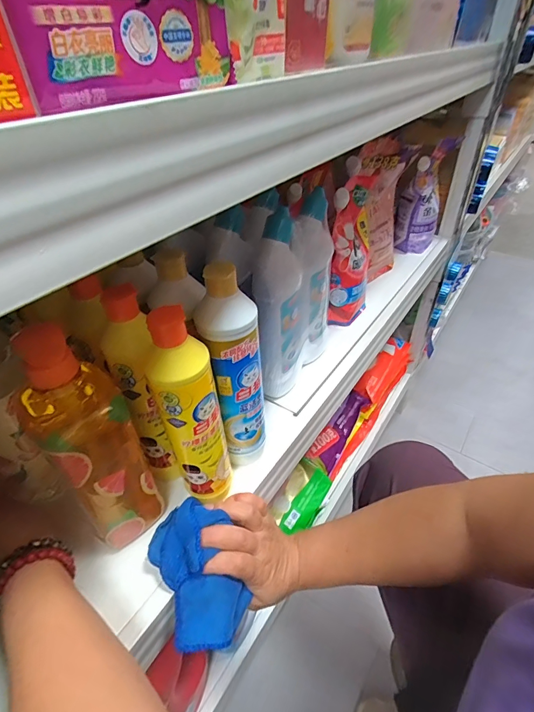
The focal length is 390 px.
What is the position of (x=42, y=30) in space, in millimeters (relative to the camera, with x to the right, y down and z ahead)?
(-87, -126, 147)

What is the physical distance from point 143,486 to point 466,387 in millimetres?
1306

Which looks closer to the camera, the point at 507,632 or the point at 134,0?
the point at 134,0

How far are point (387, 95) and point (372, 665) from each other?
38.59 inches

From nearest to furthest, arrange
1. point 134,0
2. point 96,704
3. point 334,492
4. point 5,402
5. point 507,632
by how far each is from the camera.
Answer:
1. point 134,0
2. point 96,704
3. point 507,632
4. point 5,402
5. point 334,492

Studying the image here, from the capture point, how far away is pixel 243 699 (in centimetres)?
75.2

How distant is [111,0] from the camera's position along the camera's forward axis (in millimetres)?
160

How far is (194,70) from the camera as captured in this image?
19.9 centimetres

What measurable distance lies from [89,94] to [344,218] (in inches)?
17.51

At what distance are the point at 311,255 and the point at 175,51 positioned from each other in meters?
0.314

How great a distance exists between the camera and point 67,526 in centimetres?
40.8

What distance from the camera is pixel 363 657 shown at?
2.642 ft

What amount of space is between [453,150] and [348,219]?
437 millimetres

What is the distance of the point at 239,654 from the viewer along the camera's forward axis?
0.678m

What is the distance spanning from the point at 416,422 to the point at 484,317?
1.955 ft

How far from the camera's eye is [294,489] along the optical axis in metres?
0.793

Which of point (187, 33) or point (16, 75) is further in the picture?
point (187, 33)

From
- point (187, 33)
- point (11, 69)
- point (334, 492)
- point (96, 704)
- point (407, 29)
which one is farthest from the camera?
point (334, 492)

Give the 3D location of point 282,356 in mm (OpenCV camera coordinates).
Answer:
(20, 0, 498)

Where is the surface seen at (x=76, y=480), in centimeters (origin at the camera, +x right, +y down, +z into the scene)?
(-15.0, 9.8, 30.8)

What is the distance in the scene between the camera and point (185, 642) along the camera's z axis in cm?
34.7

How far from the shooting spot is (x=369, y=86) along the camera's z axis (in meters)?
0.326

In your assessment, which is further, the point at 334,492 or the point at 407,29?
the point at 334,492
